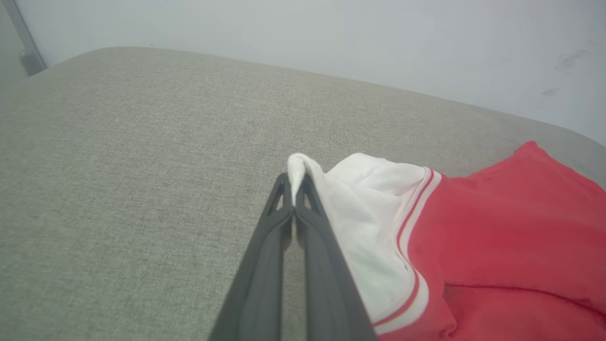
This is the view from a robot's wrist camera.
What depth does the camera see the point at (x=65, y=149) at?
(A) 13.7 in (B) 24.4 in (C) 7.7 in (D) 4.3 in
C
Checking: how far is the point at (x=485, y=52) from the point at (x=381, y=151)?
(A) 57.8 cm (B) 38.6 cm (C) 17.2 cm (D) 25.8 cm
A
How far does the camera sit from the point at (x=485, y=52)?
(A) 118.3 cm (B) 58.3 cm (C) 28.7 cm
B
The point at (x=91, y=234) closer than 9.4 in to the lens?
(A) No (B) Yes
B
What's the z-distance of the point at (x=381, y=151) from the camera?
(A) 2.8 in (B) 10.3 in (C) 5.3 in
B
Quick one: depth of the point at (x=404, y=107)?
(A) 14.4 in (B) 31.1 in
A
